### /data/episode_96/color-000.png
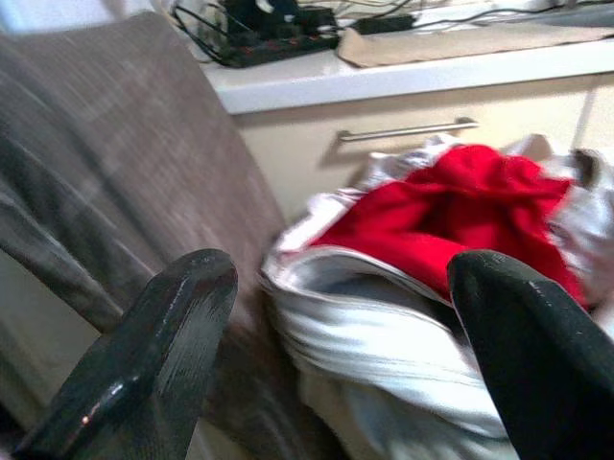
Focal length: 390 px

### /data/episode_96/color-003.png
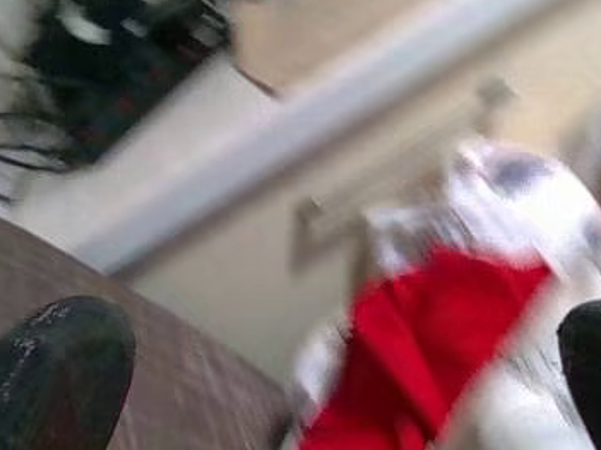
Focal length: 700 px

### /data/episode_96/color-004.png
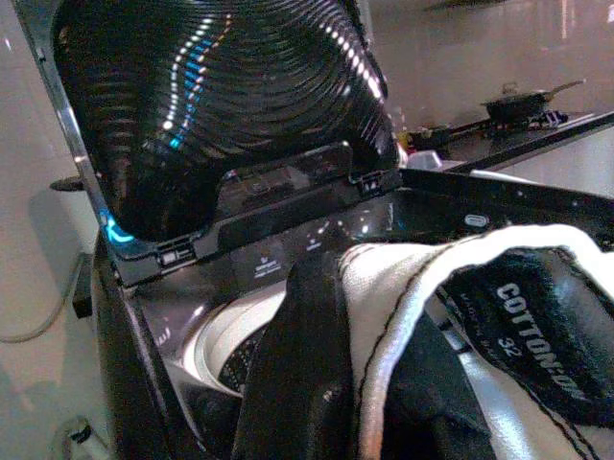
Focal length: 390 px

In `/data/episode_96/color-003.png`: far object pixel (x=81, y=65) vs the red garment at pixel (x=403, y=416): pixel (x=81, y=65)
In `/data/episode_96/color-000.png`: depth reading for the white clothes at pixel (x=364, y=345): 22 cm
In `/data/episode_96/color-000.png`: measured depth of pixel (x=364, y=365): 22 cm
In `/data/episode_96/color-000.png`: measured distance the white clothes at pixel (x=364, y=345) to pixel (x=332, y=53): 58 cm
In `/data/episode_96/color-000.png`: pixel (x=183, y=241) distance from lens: 24 cm
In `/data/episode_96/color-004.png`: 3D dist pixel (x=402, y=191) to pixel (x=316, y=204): 16 cm
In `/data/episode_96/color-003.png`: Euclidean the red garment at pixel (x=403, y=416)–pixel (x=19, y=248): 28 cm
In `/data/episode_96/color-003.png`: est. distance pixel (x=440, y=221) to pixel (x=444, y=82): 15 cm
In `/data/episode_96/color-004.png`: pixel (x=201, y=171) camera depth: 51 cm
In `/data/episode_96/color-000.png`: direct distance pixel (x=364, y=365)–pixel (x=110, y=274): 15 cm
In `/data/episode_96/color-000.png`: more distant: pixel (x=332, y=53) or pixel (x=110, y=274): pixel (x=332, y=53)
